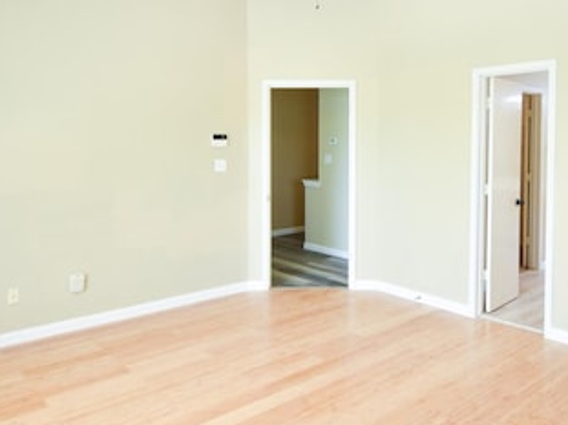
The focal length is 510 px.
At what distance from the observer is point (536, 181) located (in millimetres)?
5567

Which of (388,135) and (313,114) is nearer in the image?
(388,135)

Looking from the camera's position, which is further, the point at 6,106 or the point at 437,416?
the point at 6,106

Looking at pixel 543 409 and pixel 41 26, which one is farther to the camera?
pixel 41 26

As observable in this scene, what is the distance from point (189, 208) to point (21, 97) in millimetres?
1613

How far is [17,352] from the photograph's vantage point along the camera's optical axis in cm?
417

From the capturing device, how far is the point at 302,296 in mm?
5173

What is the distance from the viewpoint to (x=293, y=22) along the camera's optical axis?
4.97 meters

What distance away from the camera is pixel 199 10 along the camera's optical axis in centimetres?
480

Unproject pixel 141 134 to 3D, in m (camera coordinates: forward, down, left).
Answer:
(4.66, -0.70, 1.18)

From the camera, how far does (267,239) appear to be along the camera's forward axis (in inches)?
211

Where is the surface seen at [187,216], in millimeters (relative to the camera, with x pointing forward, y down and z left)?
(5004, 9, 845)

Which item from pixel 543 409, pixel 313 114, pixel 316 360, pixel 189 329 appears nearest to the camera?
pixel 543 409

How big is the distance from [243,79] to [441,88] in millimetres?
1953

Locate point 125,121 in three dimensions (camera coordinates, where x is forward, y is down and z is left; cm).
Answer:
(456, -79, 129)

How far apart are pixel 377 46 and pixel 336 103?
1.65 meters

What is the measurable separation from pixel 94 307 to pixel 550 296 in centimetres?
366

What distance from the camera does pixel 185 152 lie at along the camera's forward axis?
4905 millimetres

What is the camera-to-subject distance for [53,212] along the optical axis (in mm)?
4350

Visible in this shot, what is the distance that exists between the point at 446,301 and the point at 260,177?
2166 mm

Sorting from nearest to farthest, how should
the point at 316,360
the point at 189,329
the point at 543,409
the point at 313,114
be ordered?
the point at 543,409
the point at 316,360
the point at 189,329
the point at 313,114

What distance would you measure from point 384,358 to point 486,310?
4.35ft

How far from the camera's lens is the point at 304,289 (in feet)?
17.8
